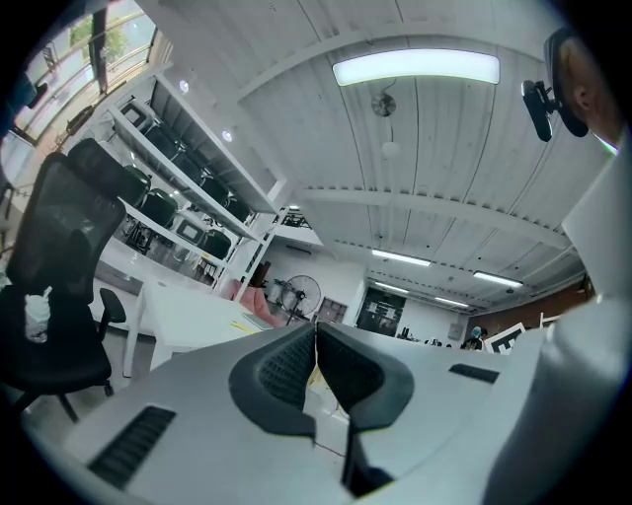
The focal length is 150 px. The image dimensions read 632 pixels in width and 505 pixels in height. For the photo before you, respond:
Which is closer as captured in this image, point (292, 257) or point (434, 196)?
point (434, 196)

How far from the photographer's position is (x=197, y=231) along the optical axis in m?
1.449

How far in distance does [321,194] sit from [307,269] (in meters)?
4.378

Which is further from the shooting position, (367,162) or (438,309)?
(438,309)

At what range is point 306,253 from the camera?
7403 mm

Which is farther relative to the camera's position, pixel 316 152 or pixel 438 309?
pixel 438 309

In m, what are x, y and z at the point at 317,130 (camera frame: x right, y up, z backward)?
(0.002, 1.976, -2.015)

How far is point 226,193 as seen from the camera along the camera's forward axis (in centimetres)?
163.1

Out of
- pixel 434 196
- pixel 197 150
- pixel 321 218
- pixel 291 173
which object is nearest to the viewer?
pixel 197 150

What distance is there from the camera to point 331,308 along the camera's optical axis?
6.054 metres

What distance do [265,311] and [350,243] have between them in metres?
3.632

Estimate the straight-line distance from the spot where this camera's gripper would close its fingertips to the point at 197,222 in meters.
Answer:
1.959

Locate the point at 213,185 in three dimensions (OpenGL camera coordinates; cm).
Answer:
(-120.4, 78.9, -146.0)

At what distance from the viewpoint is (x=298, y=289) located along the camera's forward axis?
3.700 meters

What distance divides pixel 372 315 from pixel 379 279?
194.5 centimetres

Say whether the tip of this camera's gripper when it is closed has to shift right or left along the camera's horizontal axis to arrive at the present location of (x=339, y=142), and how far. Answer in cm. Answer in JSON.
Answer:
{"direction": "right", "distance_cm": 34.4}

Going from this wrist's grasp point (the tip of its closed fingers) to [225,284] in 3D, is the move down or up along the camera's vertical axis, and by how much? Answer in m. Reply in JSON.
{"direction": "down", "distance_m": 0.477}

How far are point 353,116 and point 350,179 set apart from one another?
3.939ft

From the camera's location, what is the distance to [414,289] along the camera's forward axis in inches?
246.04

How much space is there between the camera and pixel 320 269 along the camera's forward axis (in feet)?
22.539

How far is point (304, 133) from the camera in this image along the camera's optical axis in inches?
84.16

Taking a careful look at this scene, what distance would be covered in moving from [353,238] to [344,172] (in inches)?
100.40

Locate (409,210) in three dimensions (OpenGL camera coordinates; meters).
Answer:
(1.912, 0.895, -2.780)

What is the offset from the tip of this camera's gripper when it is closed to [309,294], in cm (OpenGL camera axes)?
(-20.1, -97.0, -354.1)

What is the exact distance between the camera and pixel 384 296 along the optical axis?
7.375 meters

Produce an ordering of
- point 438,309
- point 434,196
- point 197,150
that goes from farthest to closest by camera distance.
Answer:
point 438,309 → point 434,196 → point 197,150

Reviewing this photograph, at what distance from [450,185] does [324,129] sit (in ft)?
7.329
